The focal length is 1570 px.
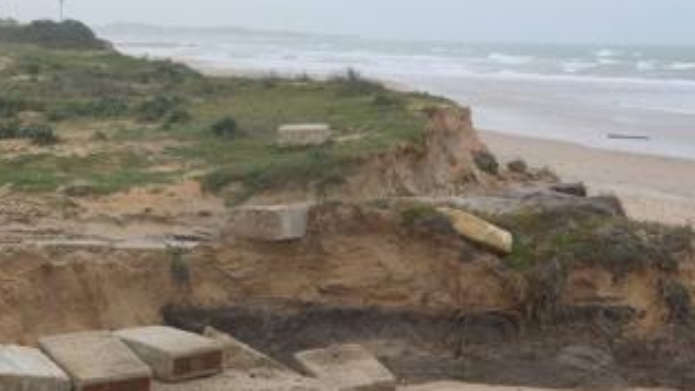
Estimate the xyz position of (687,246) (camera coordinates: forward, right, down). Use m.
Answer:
(13.00, 2.74, 0.42)

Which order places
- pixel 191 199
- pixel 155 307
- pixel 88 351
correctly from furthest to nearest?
pixel 191 199 → pixel 155 307 → pixel 88 351

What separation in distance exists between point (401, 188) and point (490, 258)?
3.97 meters

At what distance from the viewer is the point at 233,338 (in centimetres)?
1187

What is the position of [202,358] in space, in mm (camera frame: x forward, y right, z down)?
(10665, -988, 1113)

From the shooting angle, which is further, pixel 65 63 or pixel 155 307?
pixel 65 63

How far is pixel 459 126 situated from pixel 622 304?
725cm

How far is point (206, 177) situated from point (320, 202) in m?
2.46

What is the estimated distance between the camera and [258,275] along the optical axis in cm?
1243

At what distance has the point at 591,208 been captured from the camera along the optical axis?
44.5 feet

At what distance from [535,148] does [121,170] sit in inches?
747

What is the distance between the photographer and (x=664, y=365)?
12309 mm

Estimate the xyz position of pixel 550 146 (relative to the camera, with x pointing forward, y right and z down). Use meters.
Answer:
(35.22, 4.46, -1.07)

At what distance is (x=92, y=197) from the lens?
15086 millimetres

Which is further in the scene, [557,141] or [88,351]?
[557,141]

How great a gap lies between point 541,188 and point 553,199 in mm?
3184

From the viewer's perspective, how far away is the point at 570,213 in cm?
1322

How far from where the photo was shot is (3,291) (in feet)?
36.6

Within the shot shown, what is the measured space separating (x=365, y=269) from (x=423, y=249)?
0.50 meters

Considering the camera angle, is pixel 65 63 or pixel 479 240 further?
pixel 65 63

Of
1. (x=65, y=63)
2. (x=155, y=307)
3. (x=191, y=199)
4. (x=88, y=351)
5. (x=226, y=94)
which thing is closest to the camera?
(x=88, y=351)

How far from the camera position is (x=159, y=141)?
59.6 feet

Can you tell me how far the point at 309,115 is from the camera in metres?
20.0
